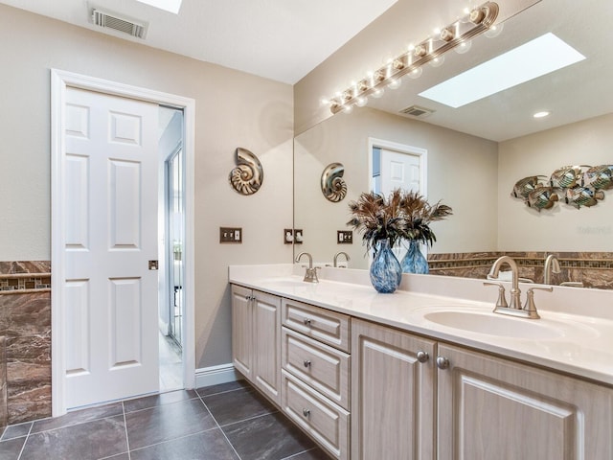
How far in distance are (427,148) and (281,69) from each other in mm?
1449

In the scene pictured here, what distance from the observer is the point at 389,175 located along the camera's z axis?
2.04 m

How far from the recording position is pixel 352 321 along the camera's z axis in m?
1.40

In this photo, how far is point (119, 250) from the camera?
91.0 inches

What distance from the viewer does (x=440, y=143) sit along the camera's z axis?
180 cm

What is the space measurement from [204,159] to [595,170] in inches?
88.5

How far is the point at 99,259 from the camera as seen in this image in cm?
225

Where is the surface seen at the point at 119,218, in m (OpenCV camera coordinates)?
(-1.26, -0.07, 2.31)

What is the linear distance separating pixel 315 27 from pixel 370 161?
92 centimetres

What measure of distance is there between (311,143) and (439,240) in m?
1.37

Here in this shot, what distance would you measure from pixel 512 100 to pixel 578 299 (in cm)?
84

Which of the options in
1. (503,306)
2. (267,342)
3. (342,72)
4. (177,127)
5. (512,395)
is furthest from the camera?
(177,127)

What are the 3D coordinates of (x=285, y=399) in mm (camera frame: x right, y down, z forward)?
(-111, 908, 1839)

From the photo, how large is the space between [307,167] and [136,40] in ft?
4.81

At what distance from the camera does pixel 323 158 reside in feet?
8.66

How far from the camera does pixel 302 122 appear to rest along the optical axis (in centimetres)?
284

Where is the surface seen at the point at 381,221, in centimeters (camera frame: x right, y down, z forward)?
(42, -5, 189)

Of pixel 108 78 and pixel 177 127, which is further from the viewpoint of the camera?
pixel 177 127

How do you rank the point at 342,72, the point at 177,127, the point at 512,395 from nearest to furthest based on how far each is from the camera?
the point at 512,395, the point at 342,72, the point at 177,127

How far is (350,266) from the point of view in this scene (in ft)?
7.70

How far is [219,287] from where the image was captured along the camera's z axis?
259 centimetres

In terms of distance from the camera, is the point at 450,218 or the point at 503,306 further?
the point at 450,218

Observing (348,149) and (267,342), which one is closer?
(267,342)
